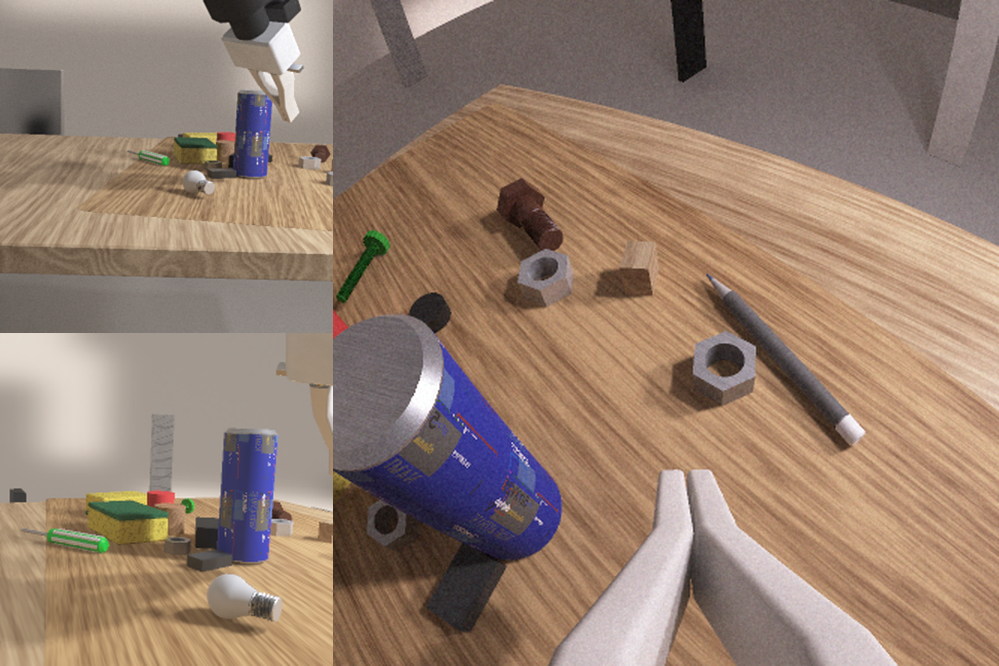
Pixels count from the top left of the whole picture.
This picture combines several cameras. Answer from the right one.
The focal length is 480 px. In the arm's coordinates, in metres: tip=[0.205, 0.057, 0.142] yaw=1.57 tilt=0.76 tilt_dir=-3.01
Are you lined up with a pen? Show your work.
Pen: pixel (790, 365)
Going straight down, the gripper lands at: (694, 561)
Offset right in the image: about 0.056 m
Offset up in the image: about 0.097 m
Image right, in the arm's axes = (cos(yaw), sin(yaw)) = (cos(1.57), sin(1.57)) = (0.001, 1.000)
Image up, in the arm's axes = (-sin(yaw), cos(yaw)) = (-1.000, 0.001)
Move = offset right * image right + offset up * image up = 0.056 * (0.001, 1.000) + 0.097 * (-1.000, 0.001) = (-0.097, 0.056) m
Target = tip + move = (0.205, 0.057) + (-0.097, 0.056) = (0.108, 0.113) m
Distance to move = sqrt((-0.097)^2 + 0.056^2) = 0.112 m
Lined up (within 0.02 m)? 0.112 >= 0.02, so no
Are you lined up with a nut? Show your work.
Nut: pixel (719, 353)
Going straight down, the gripper lands at: (694, 561)
Offset right in the image: about 0.018 m
Offset up in the image: about 0.109 m
Image right, in the arm's axes = (cos(yaw), sin(yaw)) = (cos(1.57), sin(1.57)) = (0.001, 1.000)
Image up, in the arm's axes = (-sin(yaw), cos(yaw)) = (-1.000, 0.001)
Move = offset right * image right + offset up * image up = 0.018 * (0.001, 1.000) + 0.109 * (-1.000, 0.001) = (-0.109, 0.018) m
Target = tip + move = (0.205, 0.057) + (-0.109, 0.018) = (0.096, 0.075) m
Distance to move = sqrt((-0.109)^2 + 0.018^2) = 0.110 m
Lined up (within 0.02 m)? 0.110 >= 0.02, so no
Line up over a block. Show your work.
Block: pixel (465, 588)
Going straight down, the gripper lands at: (694, 561)
Offset right in the image: about -0.106 m
Offset up in the image: about -0.020 m
Image right, in the arm's axes = (cos(yaw), sin(yaw)) = (cos(1.57), sin(1.57)) = (0.001, 1.000)
Image up, in the arm's axes = (-sin(yaw), cos(yaw)) = (-1.000, 0.001)
Move = offset right * image right + offset up * image up = -0.106 * (0.001, 1.000) + (-0.020) * (-1.000, 0.001) = (0.020, -0.106) m
Target = tip + move = (0.205, 0.057) + (0.020, -0.106) = (0.225, -0.049) m
Distance to move = sqrt(0.020^2 + (-0.106)^2) = 0.108 m
Lined up already (within 0.02 m)? 0.108 >= 0.02, so no
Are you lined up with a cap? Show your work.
Cap: pixel (431, 311)
Going straight down, the gripper lands at: (694, 561)
Offset right in the image: about -0.167 m
Offset up in the image: about 0.150 m
Image right, in the arm's axes = (cos(yaw), sin(yaw)) = (cos(1.57), sin(1.57)) = (0.001, 1.000)
Image up, in the arm's axes = (-sin(yaw), cos(yaw)) = (-1.000, 0.001)
Move = offset right * image right + offset up * image up = -0.167 * (0.001, 1.000) + 0.150 * (-1.000, 0.001) = (-0.150, -0.167) m
Target = tip + move = (0.205, 0.057) + (-0.150, -0.167) = (0.055, -0.110) m
Distance to move = sqrt((-0.150)^2 + (-0.167)^2) = 0.224 m
Lined up (within 0.02 m)? 0.224 >= 0.02, so no
